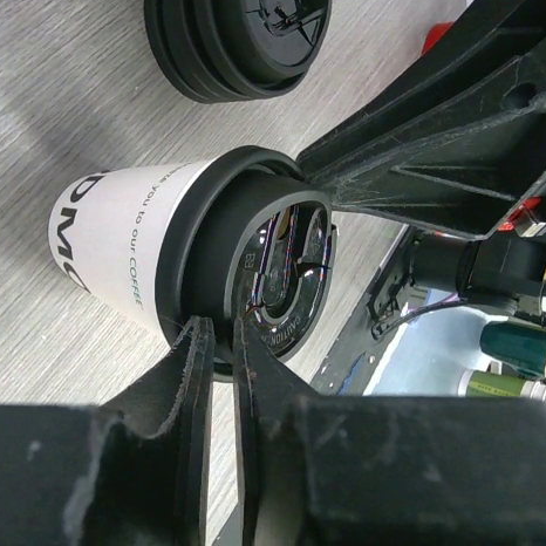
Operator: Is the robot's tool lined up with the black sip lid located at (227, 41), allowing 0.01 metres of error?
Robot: Nope
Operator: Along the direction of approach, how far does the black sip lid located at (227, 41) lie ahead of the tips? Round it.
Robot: 0.14 metres
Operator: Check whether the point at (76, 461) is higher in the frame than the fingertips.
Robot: Nope
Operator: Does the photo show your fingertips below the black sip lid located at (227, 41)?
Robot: Yep
